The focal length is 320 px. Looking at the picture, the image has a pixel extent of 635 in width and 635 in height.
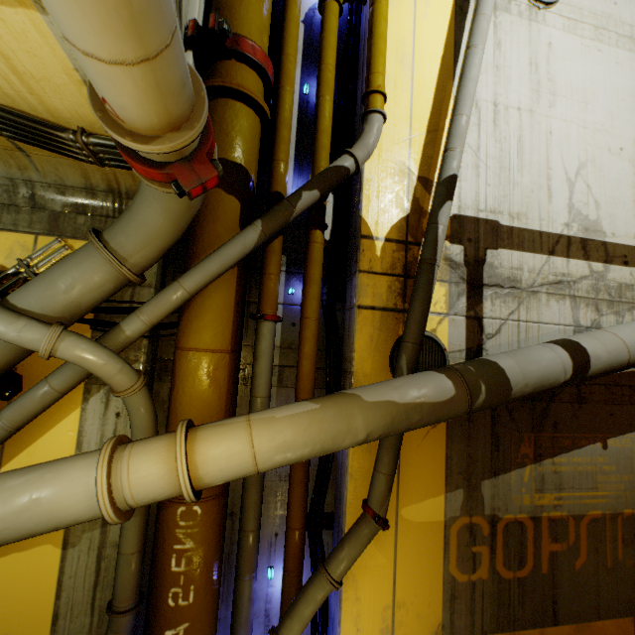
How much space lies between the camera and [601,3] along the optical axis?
5.48 meters

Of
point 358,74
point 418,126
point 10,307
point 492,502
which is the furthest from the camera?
point 358,74

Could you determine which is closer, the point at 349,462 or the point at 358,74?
the point at 349,462

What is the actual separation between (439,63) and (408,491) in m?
6.01

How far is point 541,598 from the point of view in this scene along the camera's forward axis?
424 cm

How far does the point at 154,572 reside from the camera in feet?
10.7

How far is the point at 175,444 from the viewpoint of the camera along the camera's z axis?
2.48 m

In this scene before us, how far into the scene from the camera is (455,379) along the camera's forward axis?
298 centimetres

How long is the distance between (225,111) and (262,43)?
1.21 metres

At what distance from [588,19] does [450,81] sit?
314 cm

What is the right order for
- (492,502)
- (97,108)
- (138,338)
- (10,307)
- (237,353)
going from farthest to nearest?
1. (492,502)
2. (237,353)
3. (138,338)
4. (10,307)
5. (97,108)

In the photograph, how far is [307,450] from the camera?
2.63 meters

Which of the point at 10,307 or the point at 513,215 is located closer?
the point at 10,307

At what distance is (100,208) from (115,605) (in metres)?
4.06

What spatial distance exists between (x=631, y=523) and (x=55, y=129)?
839 cm

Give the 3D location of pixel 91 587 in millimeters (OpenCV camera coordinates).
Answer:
(-2308, 2764, 3246)

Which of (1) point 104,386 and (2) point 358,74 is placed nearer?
(1) point 104,386

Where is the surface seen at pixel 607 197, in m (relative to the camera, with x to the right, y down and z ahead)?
(4.67, -1.92, 5.11)

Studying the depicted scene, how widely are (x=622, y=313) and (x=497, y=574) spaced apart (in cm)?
428

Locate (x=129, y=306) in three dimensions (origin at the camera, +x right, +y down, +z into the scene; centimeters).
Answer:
(-210, -13, 355)

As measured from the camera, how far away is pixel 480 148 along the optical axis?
4.70 metres

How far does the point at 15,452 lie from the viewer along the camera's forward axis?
322 centimetres

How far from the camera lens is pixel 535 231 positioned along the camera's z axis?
476cm
